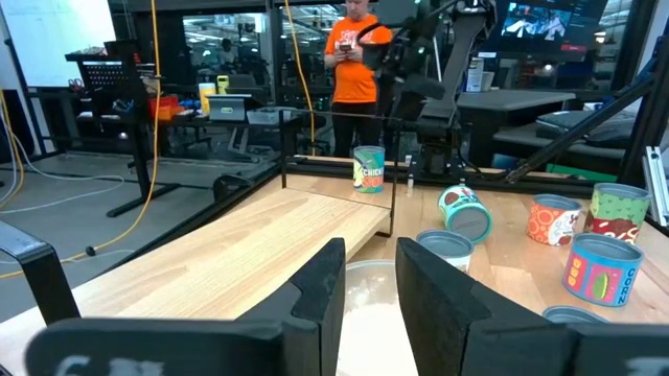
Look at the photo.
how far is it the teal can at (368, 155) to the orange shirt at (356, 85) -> Around 66.7 in.
